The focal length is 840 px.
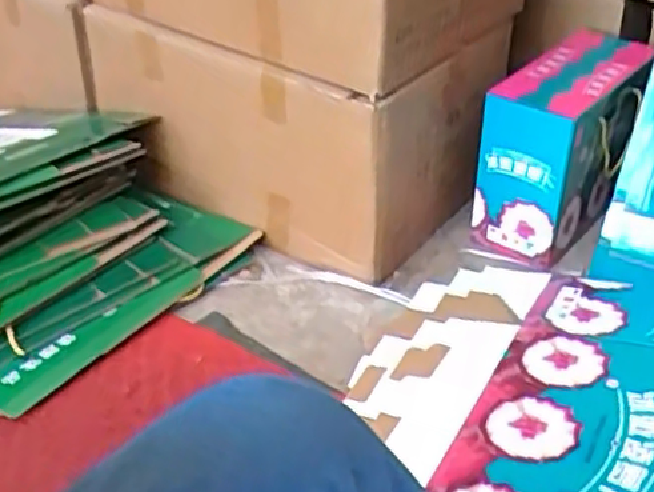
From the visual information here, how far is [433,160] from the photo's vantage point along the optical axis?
1.333 meters

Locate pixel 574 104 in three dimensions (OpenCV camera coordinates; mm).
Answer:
(410, -234, 1376)

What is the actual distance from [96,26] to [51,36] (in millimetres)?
145

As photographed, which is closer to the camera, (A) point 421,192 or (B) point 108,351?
(B) point 108,351

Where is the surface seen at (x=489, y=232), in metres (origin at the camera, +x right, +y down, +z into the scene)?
(0.271, -0.022, 1.395)

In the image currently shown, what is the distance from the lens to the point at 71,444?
3.371ft

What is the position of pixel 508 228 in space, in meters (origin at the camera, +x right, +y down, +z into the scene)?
(0.296, -0.028, 1.366)

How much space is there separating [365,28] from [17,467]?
0.680 meters

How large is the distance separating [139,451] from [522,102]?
3.317 ft

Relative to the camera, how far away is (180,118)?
138.9 cm

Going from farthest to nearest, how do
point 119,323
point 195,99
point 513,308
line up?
point 195,99, point 119,323, point 513,308

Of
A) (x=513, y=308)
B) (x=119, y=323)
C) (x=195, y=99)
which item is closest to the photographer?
(x=513, y=308)

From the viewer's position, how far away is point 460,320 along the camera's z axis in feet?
3.544

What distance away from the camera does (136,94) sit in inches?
56.41

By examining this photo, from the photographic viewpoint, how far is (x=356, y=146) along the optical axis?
1.192 meters

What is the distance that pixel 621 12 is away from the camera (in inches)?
64.05

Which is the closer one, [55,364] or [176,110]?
[55,364]

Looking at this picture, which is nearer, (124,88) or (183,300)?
(183,300)

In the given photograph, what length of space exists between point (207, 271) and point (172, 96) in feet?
0.976

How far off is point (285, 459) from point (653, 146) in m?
1.064

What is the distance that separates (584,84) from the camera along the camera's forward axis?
1357 millimetres

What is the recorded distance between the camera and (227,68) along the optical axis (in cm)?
127.6

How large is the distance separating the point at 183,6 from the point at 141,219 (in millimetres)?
341
